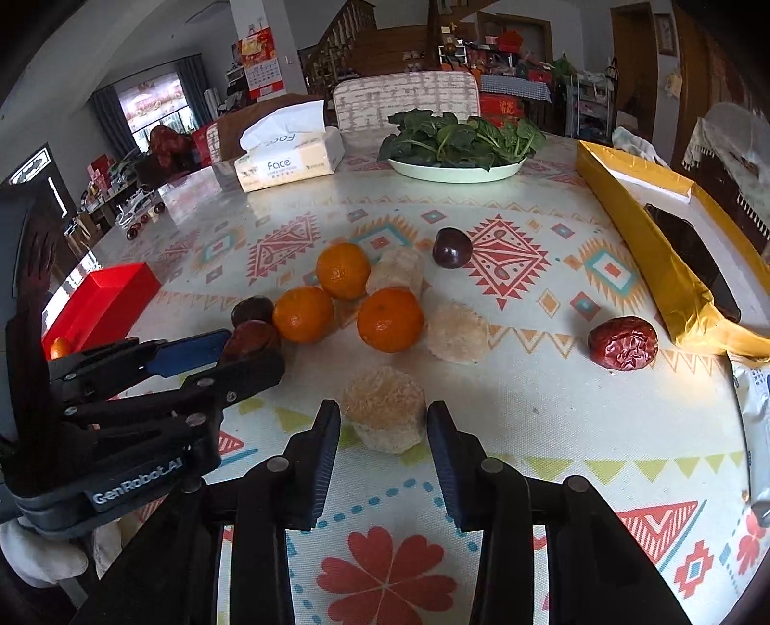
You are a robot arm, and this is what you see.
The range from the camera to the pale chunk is 108 mm.
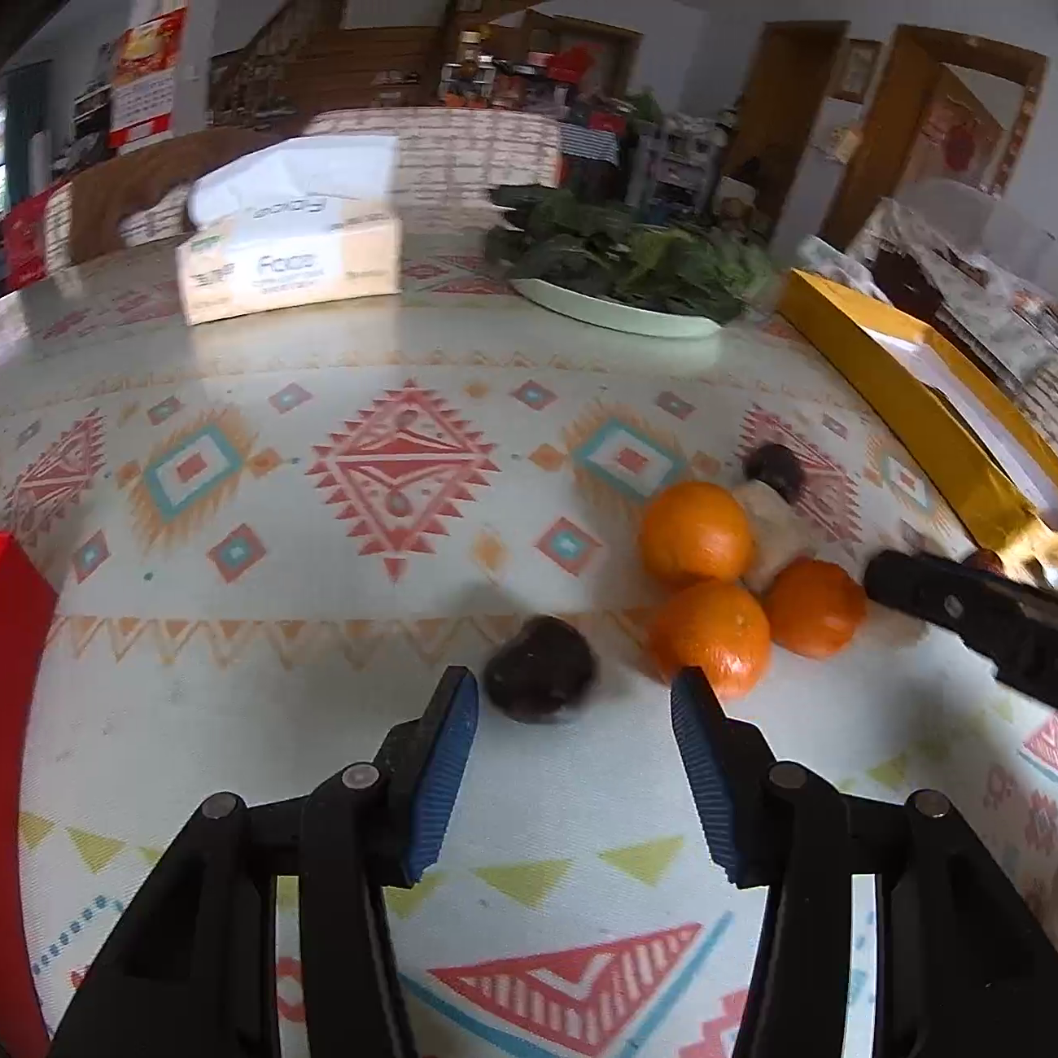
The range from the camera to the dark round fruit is 114 mm.
